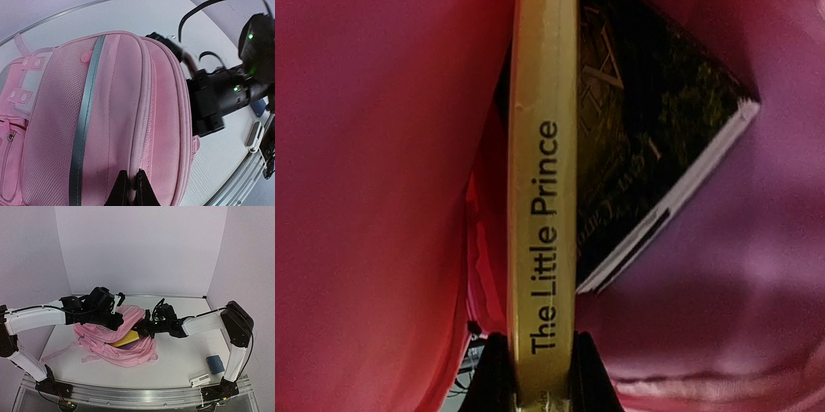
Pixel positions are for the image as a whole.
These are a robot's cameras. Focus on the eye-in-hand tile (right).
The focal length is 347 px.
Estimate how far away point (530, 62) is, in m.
0.070
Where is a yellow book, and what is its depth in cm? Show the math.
Pixel: (541, 181)
Endpoints: (508, 169), (576, 169)
Apparent size = 576 − 508 = 68 px
Real size ≈ 1.4 cm
Distance from the camera = focal length × real size ÷ apparent size = 347 × 1.4 ÷ 68 = 7.1 cm
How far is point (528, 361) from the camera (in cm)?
7.0
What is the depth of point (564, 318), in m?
0.072
